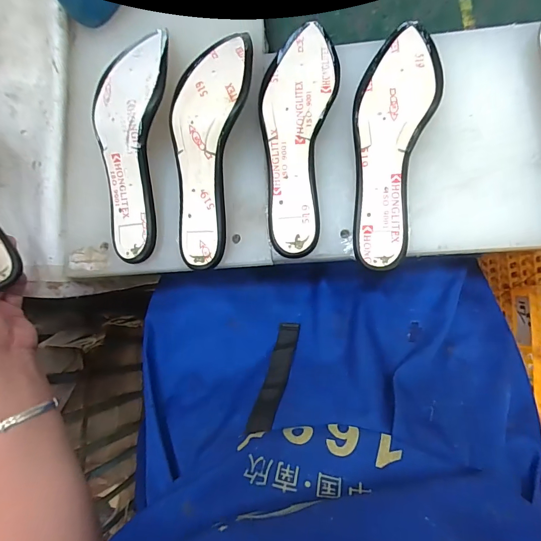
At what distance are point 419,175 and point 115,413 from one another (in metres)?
0.85

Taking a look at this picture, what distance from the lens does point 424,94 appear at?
380 millimetres

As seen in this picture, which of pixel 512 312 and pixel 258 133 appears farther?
pixel 512 312

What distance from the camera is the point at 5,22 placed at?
0.49 m

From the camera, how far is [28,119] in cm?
46.2

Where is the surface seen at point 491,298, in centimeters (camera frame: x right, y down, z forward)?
(28.4, 3.6, 48.4)

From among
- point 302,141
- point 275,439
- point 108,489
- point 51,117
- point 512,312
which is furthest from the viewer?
point 108,489

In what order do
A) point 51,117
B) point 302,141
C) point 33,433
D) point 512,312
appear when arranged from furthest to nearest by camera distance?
1. point 512,312
2. point 51,117
3. point 302,141
4. point 33,433

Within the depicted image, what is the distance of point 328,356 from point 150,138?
302mm

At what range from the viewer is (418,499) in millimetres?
210

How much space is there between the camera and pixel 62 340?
70.2 cm

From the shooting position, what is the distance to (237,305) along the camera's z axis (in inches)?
19.17

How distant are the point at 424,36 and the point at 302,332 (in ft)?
1.17

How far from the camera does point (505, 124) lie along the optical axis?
0.39m

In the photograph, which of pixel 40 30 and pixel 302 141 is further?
pixel 40 30

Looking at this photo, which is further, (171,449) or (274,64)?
(274,64)

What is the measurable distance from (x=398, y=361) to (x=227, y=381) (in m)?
0.19

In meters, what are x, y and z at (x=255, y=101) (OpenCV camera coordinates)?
(-0.016, -0.176, 0.392)

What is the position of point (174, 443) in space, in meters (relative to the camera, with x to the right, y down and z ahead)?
(-0.093, 0.169, 0.367)

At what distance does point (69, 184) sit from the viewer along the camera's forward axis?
0.44 metres

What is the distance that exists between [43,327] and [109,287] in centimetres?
22.3

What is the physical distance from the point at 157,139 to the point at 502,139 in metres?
0.36

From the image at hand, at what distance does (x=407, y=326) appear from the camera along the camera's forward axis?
42.6 cm
